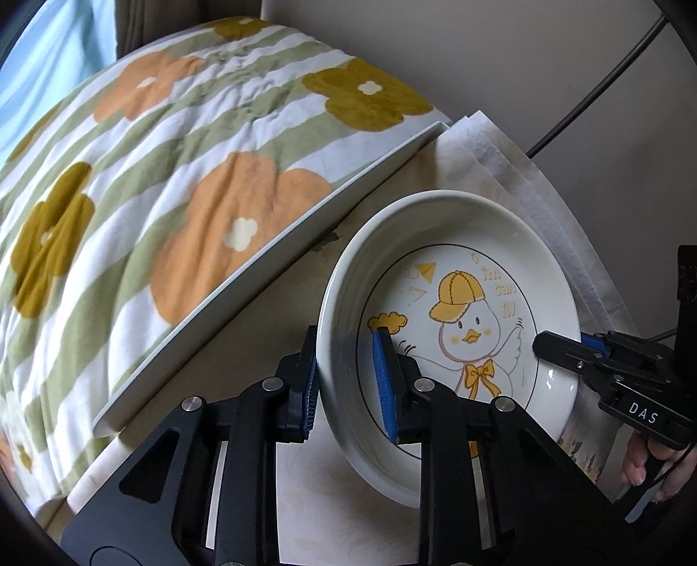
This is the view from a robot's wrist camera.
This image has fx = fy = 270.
the spot at column 143, row 177 range from camera (centimeters): 32.7
the duck plate near column 470, row 278 range from camera (centimeters): 14.9
the floral blanket near column 130, row 174 range from camera (centimeters): 32.4
the spot at column 477, row 223 range from camera (centimeters): 14.7
